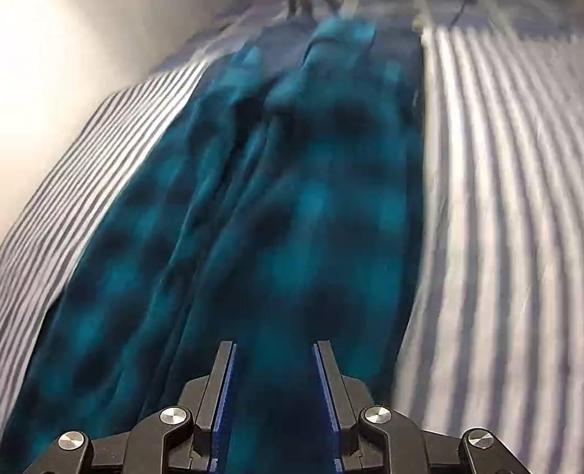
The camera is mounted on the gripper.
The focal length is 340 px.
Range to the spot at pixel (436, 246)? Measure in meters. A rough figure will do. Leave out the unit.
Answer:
0.22
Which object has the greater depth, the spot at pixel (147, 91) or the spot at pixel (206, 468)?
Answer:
spot at pixel (147, 91)
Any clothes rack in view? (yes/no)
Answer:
no
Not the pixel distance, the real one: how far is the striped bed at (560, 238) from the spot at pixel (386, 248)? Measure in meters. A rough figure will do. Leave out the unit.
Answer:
0.13
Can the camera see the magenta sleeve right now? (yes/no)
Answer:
no
